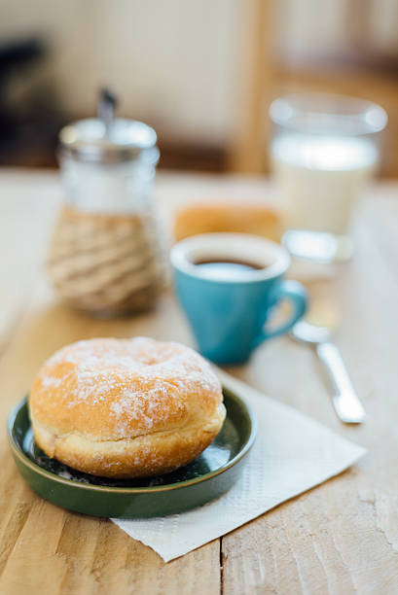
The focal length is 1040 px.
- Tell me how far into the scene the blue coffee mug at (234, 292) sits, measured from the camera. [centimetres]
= 57.2
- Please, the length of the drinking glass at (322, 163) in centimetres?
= 11.9
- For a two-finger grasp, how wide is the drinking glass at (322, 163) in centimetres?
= 7.7
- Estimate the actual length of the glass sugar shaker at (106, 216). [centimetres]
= 13.6
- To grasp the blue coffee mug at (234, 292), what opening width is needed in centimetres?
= 6.9
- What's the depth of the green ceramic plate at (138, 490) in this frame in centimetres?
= 43.9
